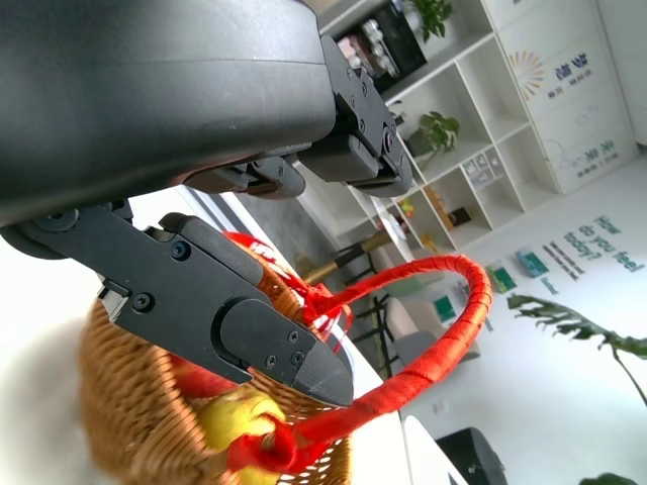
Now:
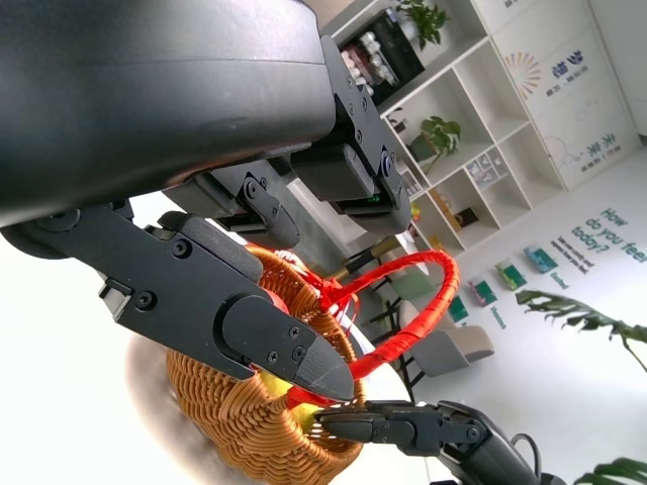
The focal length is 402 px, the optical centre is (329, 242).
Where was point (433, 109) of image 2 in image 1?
[432, 104]
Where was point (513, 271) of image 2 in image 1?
[503, 273]
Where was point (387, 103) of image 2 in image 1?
[387, 95]
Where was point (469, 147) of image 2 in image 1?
[467, 145]
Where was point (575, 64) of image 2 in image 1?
[579, 67]
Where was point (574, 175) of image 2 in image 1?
[570, 180]
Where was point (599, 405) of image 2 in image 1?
[583, 414]
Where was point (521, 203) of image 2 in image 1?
[515, 205]
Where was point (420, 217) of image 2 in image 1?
[412, 214]
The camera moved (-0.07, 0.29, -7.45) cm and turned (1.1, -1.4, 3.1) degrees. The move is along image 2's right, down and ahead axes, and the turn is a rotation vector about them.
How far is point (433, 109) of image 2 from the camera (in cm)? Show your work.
Match in image 1: (432, 104)
Lens distortion: small
Corrected for the turn = (432, 104) rotated by (-1.1, 1.4, -3.1) degrees = (434, 106)
Shift in y = 106 − 109 = -3 px, too small to triangulate
Estimated depth ≈ 338.4 cm
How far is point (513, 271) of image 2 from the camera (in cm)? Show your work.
Match in image 1: (503, 273)
Lens distortion: small
Corrected for the turn = (503, 273) rotated by (-1.1, 1.4, -3.1) degrees = (517, 271)
Shift in x = 517 − 513 = 4 px, too small to triangulate
Estimated depth ≈ 332.3 cm
